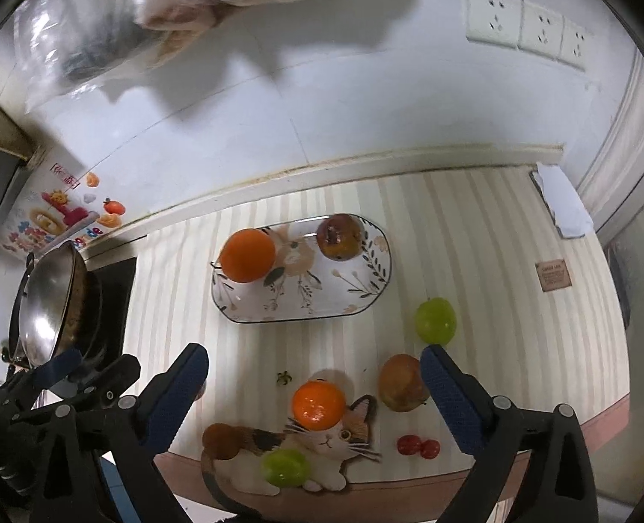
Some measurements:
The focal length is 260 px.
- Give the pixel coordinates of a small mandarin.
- 318,404
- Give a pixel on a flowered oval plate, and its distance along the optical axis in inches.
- 302,310, 14 inches
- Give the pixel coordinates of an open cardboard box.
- not in view
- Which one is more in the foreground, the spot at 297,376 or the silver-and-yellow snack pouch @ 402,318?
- not visible
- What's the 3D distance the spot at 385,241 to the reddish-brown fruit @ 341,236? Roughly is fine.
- 3 inches
